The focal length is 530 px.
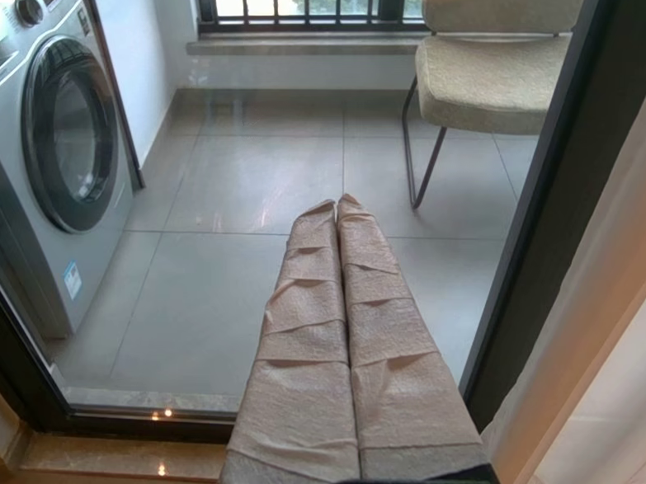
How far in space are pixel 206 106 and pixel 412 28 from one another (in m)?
0.775

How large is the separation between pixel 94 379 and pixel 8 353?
13.21 inches

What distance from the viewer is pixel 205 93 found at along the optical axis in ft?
6.474

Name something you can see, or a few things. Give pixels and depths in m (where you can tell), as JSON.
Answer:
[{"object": "silver washing machine", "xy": [25, 116]}, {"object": "wooden floor strip", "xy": [116, 471], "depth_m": 1.066}]

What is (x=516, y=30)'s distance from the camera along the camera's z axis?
5.074 feet

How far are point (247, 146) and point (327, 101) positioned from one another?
0.365m

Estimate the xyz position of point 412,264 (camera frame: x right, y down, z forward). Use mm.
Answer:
(236, 61, 1422)

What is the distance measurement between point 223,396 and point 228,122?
1.047 metres

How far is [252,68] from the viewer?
190.5 cm

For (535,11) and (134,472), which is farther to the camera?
(535,11)

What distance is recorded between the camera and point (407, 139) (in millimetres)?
1782

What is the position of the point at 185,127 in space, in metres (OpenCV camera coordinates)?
(-0.488, -0.406, 1.871)

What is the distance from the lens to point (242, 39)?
185.4 cm

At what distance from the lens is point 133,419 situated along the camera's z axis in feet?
3.634

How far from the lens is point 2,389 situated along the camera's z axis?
0.989 meters

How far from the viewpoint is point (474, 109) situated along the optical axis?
1.312 m
